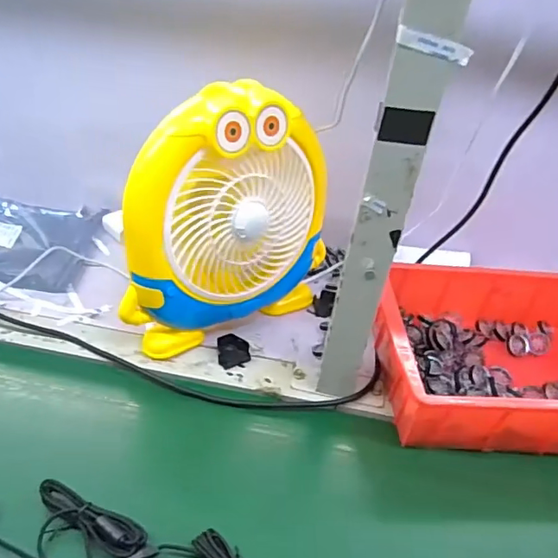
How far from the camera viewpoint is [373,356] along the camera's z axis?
23.81 inches

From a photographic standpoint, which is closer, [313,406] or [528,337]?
[313,406]

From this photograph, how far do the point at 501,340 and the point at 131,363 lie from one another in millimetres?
432

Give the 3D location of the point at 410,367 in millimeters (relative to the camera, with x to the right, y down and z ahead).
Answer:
(118, 82, 480)

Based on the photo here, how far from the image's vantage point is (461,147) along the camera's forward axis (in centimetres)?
61.3

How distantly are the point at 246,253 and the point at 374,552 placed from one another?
33.0 cm

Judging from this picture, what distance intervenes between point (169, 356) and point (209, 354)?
0.045 meters

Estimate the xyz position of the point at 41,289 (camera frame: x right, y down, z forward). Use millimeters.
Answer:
(-311, 15, 640)

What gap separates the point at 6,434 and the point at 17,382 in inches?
2.60

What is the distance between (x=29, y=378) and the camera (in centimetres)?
52.0

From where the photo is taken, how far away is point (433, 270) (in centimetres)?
61.4

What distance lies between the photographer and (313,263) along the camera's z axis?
2.156ft

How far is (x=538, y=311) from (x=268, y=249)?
341mm

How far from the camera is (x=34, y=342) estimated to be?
564 mm

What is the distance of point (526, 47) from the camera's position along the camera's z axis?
0.520m

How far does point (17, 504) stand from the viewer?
41.9cm

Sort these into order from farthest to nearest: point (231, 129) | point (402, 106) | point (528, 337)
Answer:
point (528, 337) > point (231, 129) > point (402, 106)

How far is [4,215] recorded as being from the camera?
729mm

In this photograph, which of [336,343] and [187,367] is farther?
[187,367]

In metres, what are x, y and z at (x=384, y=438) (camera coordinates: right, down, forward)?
(0.108, 0.168, 0.541)

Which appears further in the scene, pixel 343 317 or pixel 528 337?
pixel 528 337

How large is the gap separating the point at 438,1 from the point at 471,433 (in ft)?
1.198

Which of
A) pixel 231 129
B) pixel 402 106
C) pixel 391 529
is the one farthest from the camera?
pixel 391 529
